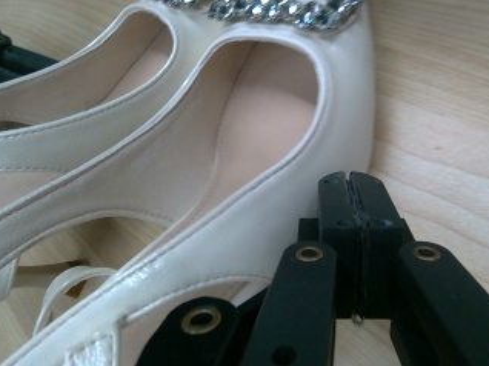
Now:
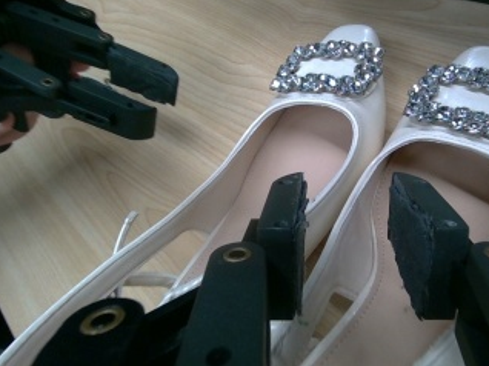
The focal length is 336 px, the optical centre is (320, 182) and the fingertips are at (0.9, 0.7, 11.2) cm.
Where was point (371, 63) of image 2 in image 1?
out of view
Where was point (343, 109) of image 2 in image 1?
[165, 22]
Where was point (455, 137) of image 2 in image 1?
[255, 29]
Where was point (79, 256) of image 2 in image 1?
out of view
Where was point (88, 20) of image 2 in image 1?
out of view
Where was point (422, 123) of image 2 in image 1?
[225, 24]
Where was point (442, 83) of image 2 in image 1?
out of view
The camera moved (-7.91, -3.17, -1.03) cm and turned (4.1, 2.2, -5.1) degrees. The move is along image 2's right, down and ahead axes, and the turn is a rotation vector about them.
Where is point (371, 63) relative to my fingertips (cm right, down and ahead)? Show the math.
Match in image 1: out of view, so can't triangulate
Depth ≈ 16.6 cm
Right of the camera = (x - centre x) · depth / focal length = (371 - 320) · 16.6 / 336 = 2.5 cm
Down from the camera = (y - centre y) · depth / focal length = (63 - 182) · 16.6 / 336 = -5.9 cm
Offset = (right, down, depth) - fingertips = (2.5, -5.9, 16.6) - (0.9, 0.7, 11.2) = (1.6, -6.6, 5.4) cm
Is that point where the fingertips would close? no
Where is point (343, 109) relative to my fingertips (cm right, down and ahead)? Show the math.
Match in image 1: (165, 22)
Lens distortion: small
With the camera's turn undone = (165, 22) rotated by (-4.1, -2.2, 5.1) degrees = (168, 35)
Shift in x = 168 - 343 = -175 px
Pixels from centre = 168 - 320 = -152 px
Depth = (focal length · move right - pixels from centre · move ahead) / shift = (336 · (-7.91) - (-152) · (-1.03)) / (-175) = (-2657.76 - 156.56) / (-175) = -2814.32 / (-175) = 16.1 cm
Right of the camera = (x - centre x) · depth / focal length = (343 - 320) · 16.1 / 336 = 1.1 cm
Down from the camera = (y - centre y) · depth / focal length = (109 - 182) · 16.1 / 336 = -3.5 cm
Offset = (right, down, depth) - fingertips = (1.1, -3.5, 16.1) - (0.9, 0.7, 11.2) = (0.2, -4.2, 4.9) cm
Is that point where the fingertips would close? no
